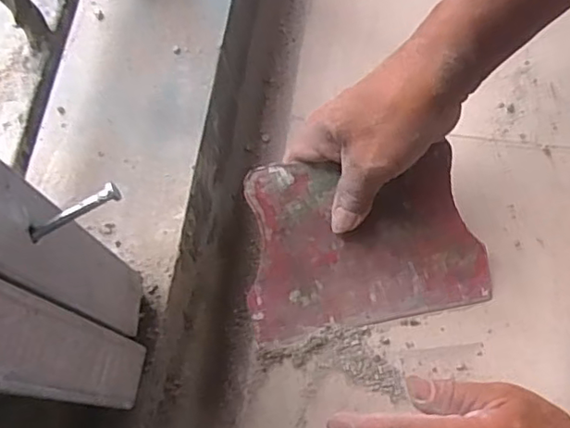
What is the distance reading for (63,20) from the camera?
366 millimetres

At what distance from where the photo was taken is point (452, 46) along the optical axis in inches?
12.79

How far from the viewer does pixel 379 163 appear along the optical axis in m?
0.346

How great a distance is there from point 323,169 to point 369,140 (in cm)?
5.4

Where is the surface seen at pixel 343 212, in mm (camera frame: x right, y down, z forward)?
(39, -1, 390)

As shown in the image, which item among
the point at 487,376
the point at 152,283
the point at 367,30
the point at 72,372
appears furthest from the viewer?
the point at 367,30

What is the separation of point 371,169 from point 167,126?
13.9 cm

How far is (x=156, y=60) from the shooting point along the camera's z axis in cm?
41.6

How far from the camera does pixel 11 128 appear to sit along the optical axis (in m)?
0.335

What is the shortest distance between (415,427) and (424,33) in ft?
0.738

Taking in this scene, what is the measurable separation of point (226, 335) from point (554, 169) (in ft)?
0.950

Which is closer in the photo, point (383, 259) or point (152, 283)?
point (152, 283)

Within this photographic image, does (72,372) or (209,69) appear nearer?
(72,372)

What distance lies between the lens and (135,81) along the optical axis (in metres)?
0.412

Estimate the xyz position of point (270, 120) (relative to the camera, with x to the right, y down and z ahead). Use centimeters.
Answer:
(-1.1, -7.8, 50.5)

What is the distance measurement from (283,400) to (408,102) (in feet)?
0.730

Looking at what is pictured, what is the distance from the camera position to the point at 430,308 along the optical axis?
42.4 cm

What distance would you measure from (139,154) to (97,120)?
0.122ft

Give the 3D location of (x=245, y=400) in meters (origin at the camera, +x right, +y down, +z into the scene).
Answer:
(-0.027, 0.131, 0.415)

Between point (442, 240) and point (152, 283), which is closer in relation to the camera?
point (152, 283)

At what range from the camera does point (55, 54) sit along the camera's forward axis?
358 mm

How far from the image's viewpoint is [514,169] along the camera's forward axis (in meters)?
0.460

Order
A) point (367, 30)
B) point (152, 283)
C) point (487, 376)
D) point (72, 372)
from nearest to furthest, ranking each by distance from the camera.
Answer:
point (72, 372), point (152, 283), point (487, 376), point (367, 30)
